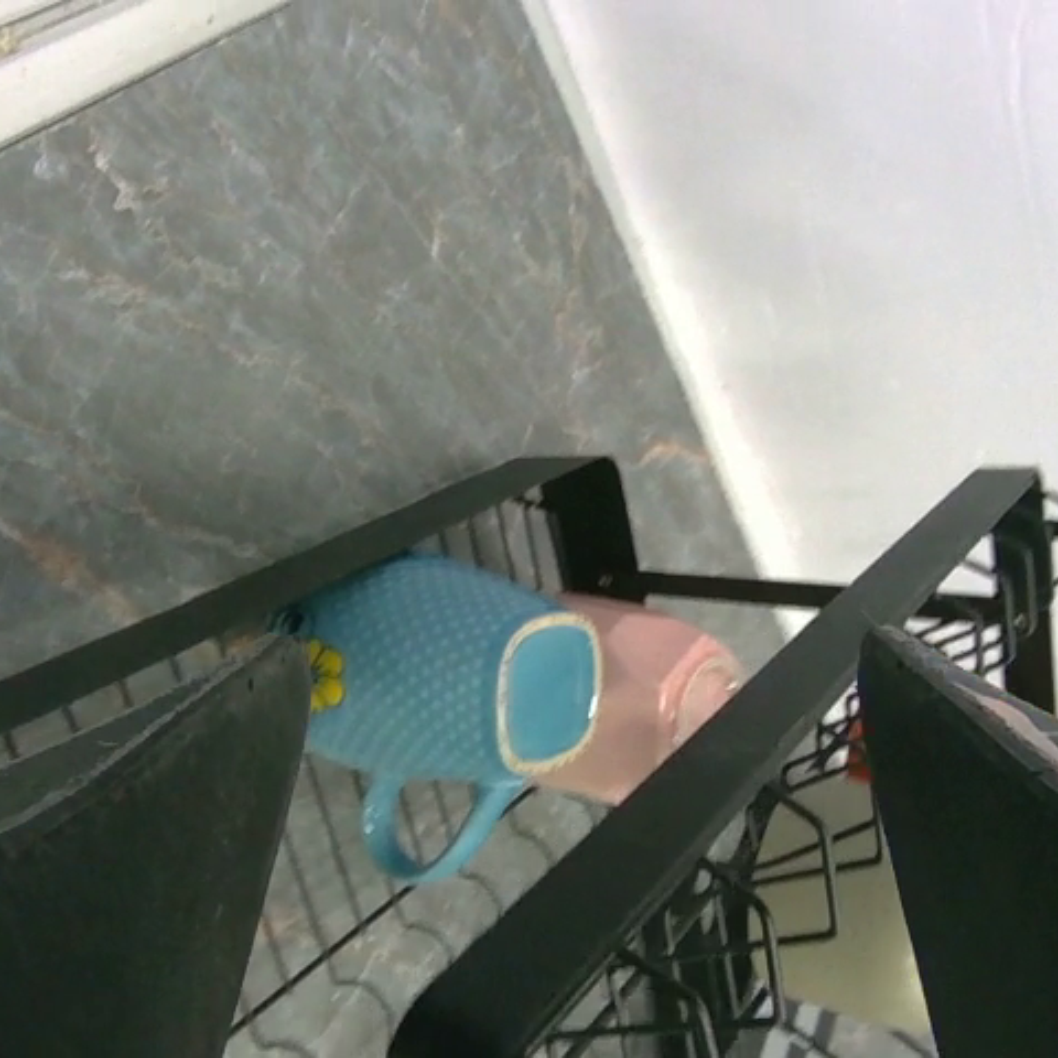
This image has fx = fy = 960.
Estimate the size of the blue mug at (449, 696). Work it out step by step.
Physical size ≈ 9.8 cm
Endpoints: (336, 761), (585, 619)
Size in the image = √((585 − 336)² + (761 − 619)²) = 287 px
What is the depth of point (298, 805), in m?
0.354
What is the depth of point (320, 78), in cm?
37.4
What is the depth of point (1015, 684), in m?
0.322
